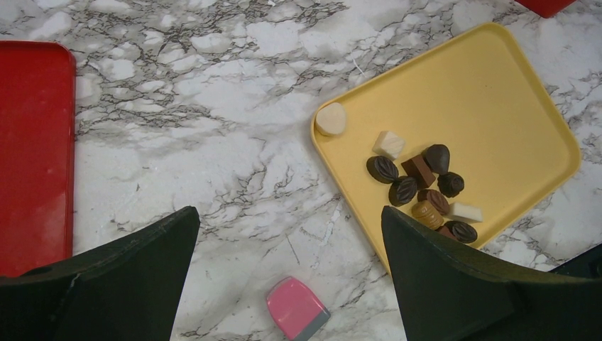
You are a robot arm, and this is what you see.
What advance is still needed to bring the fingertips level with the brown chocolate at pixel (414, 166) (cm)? approximately 13.1 centimeters
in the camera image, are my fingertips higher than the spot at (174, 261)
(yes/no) yes
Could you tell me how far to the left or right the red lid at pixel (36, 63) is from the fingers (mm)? 236 millimeters left
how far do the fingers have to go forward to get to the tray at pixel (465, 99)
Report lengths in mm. approximately 226 millimeters
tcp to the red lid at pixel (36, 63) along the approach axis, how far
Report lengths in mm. approximately 177 millimeters
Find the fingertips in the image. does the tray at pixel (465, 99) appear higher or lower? higher
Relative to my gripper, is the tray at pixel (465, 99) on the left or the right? right
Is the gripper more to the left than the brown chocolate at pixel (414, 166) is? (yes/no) yes
